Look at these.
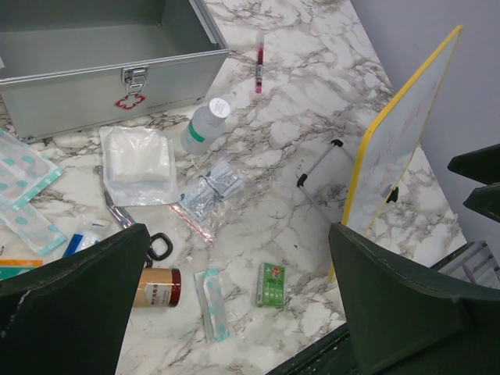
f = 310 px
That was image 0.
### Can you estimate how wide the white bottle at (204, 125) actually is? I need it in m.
0.043m

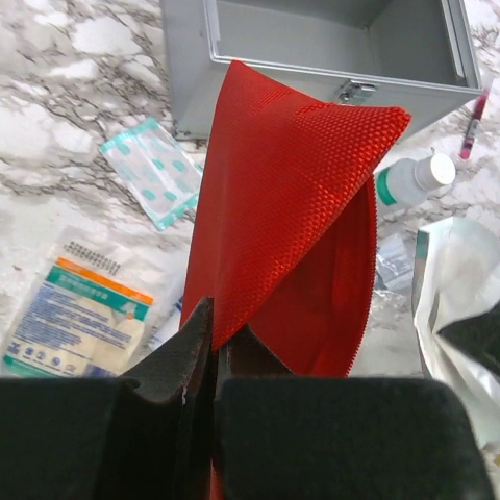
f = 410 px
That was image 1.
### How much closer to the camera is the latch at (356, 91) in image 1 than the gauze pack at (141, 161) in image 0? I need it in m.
0.089m

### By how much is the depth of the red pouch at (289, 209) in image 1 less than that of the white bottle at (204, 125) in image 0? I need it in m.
0.298m

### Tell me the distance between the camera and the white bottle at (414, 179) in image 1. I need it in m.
0.361m

